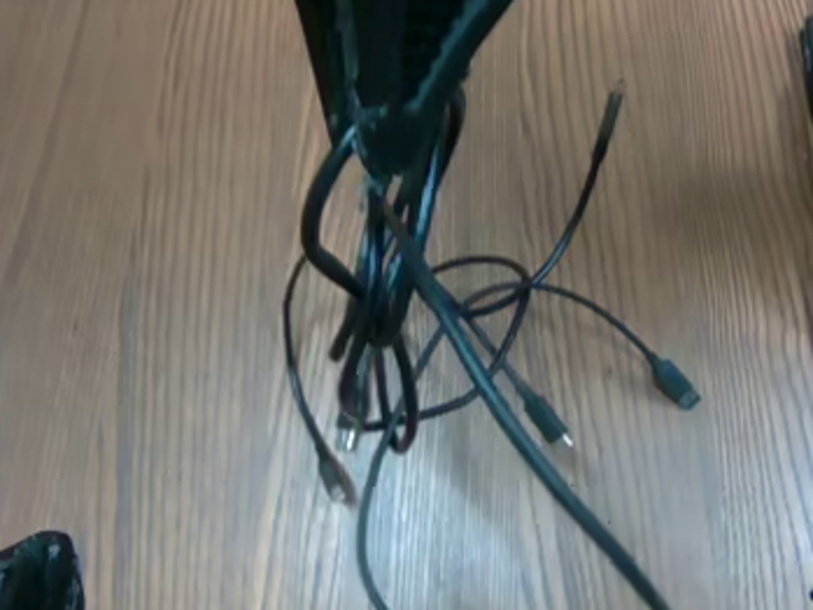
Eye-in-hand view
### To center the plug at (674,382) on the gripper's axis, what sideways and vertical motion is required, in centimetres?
13.2 to the right, then 17.5 down

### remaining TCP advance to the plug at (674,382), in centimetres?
33.1

